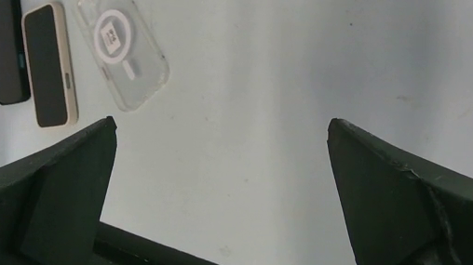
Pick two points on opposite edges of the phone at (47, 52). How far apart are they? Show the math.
Real size ~ 14.5 cm
Edge pixels: (41, 7), (57, 126)
Size in pixels = sqrt((57 - 41)**2 + (126 - 7)**2) = 120 px
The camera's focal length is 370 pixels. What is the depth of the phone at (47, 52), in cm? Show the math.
Distance = focal length * real size / size in pixels = 370 * 14.5 / 120 = 44.7 cm
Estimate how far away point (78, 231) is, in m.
0.111
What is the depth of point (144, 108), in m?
0.370
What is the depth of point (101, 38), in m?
0.387
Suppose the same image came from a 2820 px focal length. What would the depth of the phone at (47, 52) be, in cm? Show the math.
Distance = focal length * real size / size in pixels = 2820 * 14.5 / 120 = 340.8 cm
